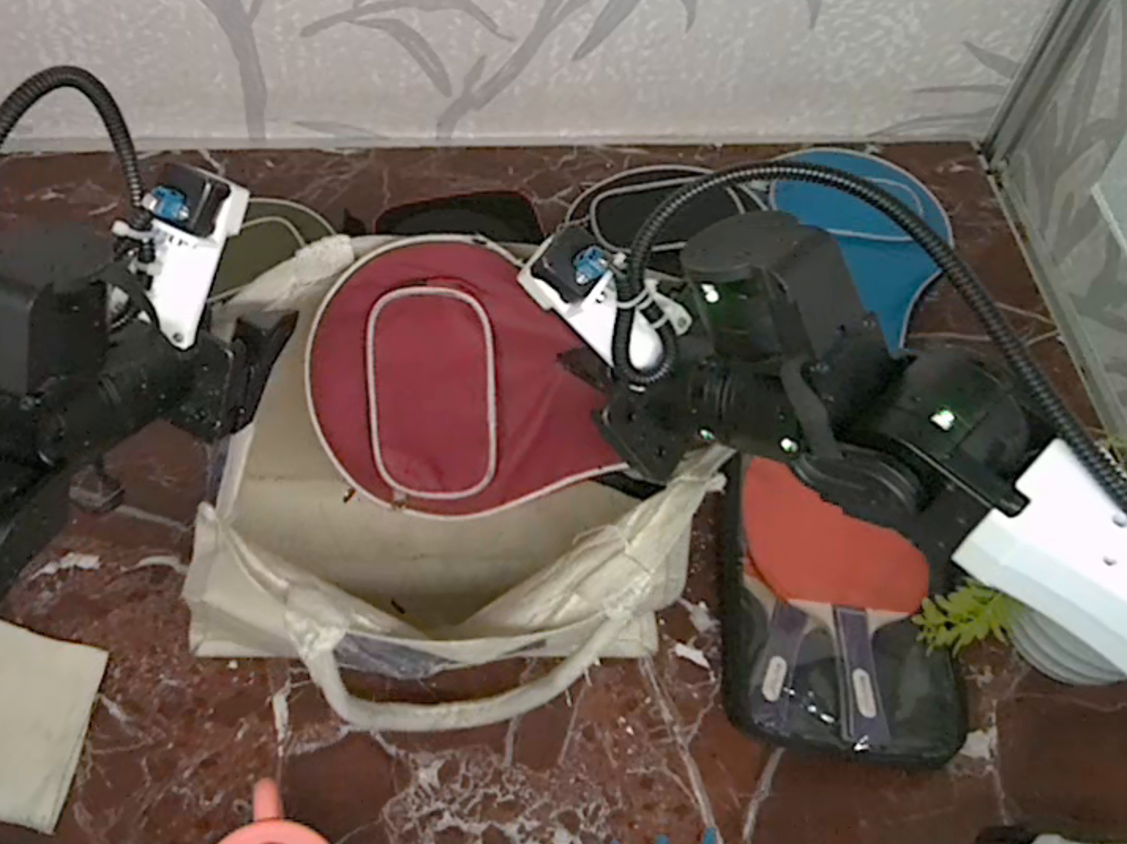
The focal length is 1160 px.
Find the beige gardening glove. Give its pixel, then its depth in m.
(22, 701), 0.866 m
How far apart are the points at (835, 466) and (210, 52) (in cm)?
83.2
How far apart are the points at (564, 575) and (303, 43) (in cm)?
65.7
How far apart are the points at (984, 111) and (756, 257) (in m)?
0.871
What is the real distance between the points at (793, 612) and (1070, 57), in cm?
64.3
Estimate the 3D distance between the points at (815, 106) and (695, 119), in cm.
13.0
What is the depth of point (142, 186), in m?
0.588
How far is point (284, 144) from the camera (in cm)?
126.1
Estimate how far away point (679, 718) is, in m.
0.860
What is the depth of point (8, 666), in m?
0.873
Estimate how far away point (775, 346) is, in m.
0.540
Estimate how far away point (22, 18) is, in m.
1.144
